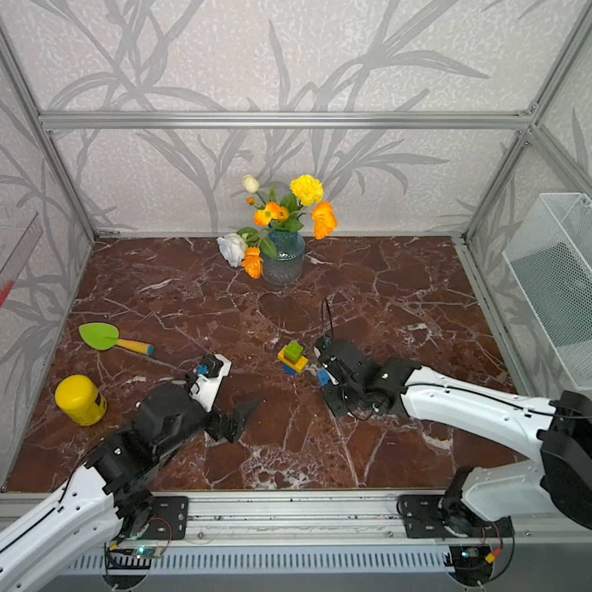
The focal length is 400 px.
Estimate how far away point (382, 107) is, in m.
0.965
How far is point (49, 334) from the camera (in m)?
1.050
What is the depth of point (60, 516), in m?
0.508
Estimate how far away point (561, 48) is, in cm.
85.5
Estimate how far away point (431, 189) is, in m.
1.159
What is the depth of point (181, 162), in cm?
107.7
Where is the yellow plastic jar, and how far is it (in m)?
(77, 396), 0.799 m
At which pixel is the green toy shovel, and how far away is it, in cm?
(99, 336), 100.4 cm
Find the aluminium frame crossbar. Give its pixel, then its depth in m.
(44, 122), 0.950 m
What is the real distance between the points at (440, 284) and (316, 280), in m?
0.351
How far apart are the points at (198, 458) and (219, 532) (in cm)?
14.0
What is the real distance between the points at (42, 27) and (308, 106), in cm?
59.5
